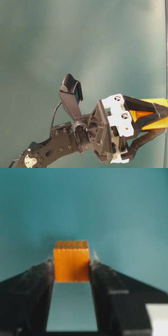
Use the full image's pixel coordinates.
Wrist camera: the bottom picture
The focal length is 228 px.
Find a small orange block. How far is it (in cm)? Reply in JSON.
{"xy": [71, 260], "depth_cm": 15.1}
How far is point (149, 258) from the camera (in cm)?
20.8
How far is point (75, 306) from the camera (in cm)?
23.3
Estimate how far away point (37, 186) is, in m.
0.220
